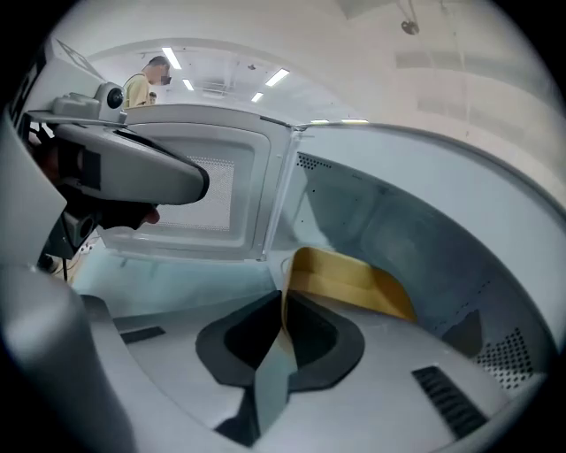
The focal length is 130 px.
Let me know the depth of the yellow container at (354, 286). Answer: Looks like 0.164 m.
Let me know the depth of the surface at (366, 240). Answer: Looks like 0.334 m.
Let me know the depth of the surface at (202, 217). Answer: Looks like 0.193 m.
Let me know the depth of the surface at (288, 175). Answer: Looks like 0.179 m.
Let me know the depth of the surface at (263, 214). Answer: Looks like 0.208 m.
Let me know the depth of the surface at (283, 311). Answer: Looks like 0.096 m.
